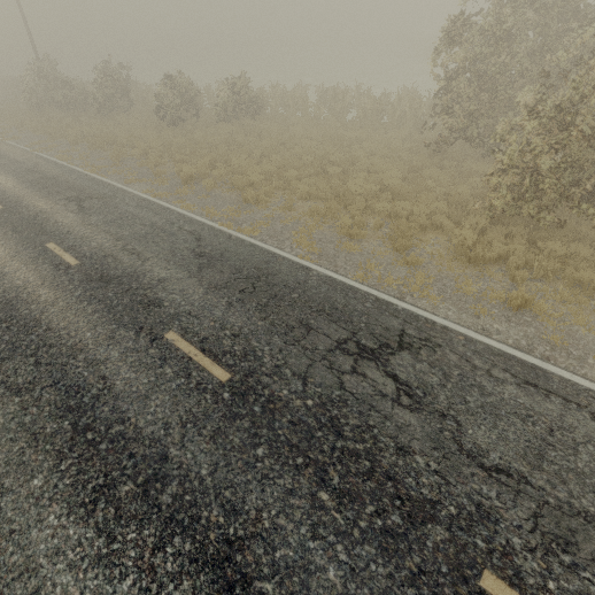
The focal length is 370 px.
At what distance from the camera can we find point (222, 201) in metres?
12.6

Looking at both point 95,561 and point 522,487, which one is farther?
point 522,487

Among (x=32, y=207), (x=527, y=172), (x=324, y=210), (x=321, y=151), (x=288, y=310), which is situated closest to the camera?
(x=288, y=310)

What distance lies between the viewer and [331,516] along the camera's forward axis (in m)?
4.60

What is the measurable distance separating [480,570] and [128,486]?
14.0 feet

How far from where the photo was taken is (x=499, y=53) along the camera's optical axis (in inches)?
465

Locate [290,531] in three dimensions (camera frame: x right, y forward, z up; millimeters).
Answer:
(-91, 4501, -2702)

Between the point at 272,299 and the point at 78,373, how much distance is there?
3795 millimetres

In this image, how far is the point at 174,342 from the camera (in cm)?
695

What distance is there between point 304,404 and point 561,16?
1485cm

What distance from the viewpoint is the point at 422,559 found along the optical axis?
4224mm

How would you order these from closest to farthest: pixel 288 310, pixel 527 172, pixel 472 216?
pixel 288 310
pixel 527 172
pixel 472 216

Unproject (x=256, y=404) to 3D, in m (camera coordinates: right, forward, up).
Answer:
(-0.64, 5.83, -1.64)

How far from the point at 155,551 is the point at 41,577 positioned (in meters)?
1.25

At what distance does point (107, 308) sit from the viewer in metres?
7.85

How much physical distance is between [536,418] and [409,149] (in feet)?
45.6

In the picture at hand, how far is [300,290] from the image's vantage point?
26.7 ft

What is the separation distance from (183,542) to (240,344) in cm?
311

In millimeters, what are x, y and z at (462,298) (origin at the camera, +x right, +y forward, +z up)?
(3580, 8031, 16)

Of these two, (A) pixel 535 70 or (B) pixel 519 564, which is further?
(A) pixel 535 70

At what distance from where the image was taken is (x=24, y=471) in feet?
17.3

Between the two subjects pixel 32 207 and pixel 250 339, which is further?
pixel 32 207

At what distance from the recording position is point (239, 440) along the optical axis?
5394 millimetres
